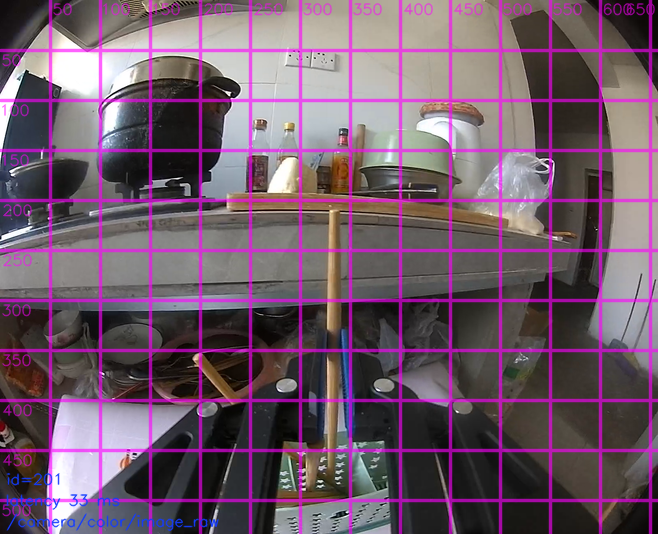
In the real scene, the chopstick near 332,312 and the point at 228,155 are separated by 73.6 cm, point to point.
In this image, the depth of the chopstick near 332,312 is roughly 12.4 cm.
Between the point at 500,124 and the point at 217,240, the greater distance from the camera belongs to the point at 500,124.
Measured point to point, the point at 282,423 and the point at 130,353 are 65.5 cm apart.
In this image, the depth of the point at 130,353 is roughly 47.5 cm.
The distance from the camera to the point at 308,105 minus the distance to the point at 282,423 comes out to 60.4 cm.
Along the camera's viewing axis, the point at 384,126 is 75.1 cm out.
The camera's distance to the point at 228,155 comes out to 66.5 cm.
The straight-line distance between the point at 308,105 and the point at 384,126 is 27.0 cm.
